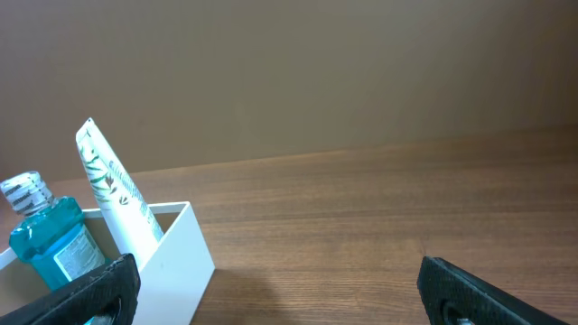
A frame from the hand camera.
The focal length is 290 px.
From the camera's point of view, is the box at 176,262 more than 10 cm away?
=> yes
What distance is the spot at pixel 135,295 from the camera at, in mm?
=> The camera is 93 mm from the spot at pixel 135,295.
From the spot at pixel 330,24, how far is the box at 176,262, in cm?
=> That's roughly 44.6 cm.
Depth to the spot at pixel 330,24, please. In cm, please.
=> It's 51.1 cm away.
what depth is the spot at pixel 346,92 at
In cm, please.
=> Maybe 56.2 cm.
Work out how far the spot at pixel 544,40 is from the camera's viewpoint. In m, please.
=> 0.478 m.
